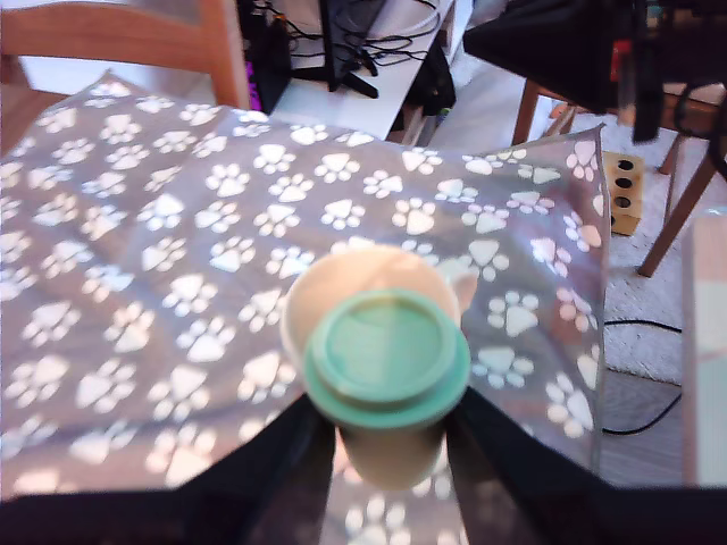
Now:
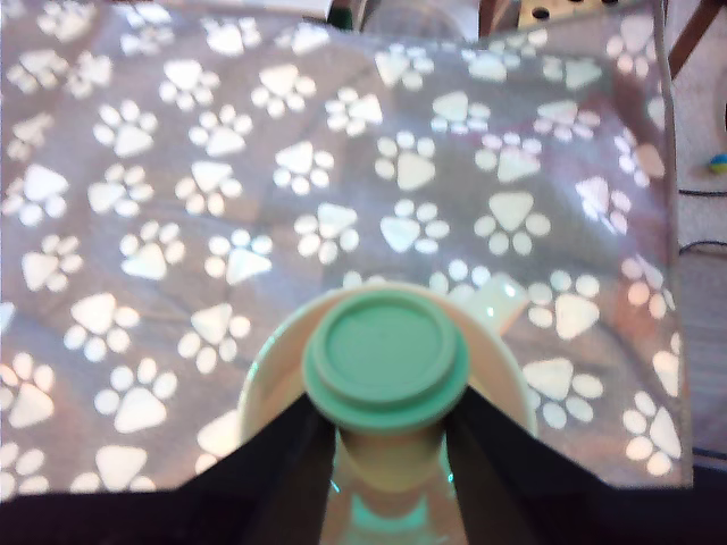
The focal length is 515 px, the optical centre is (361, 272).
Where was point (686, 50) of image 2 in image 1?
[692, 206]
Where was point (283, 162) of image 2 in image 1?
[330, 210]
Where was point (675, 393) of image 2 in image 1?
[593, 387]
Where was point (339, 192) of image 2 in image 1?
[365, 230]
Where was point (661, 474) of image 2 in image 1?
[575, 437]
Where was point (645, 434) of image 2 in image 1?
[563, 404]
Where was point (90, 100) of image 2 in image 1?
[208, 161]
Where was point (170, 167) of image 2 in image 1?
[253, 206]
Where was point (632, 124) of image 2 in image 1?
[579, 210]
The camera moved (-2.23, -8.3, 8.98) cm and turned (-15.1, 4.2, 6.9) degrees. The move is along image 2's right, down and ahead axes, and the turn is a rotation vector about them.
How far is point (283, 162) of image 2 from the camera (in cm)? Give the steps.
Match in image 1: (330, 210)
Lens distortion: small
Without the rotation = (330, 210) rotated by (15.1, -4.2, -6.9) degrees = (272, 71)
Disparity in y = 71 - 162 = -91 px
Pixels from centre = 71 - 272 = -201 px
Depth = (focal length · move down - pixels from centre · move ahead) / disparity = (515 · (-8.3) - (-201) · 8.98) / (-91) = (-4274.5 - (-1804.98)) / (-91) = -2469.52 / (-91) = 27.1 cm
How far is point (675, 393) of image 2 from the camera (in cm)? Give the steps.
Match in image 1: (593, 387)
Lens distortion: small
Without the rotation = (593, 387) rotated by (15.1, -4.2, -6.9) degrees = (549, 223)
Disparity in y = 223 - 393 = -170 px
Pixels from centre = 223 - 272 = -49 px
Depth = (focal length · move down - pixels from centre · move ahead) / disparity = (515 · (-8.3) - (-49) · 8.98) / (-170) = (-4274.5 - (-440.02)) / (-170) = -3834.48 / (-170) = 22.6 cm
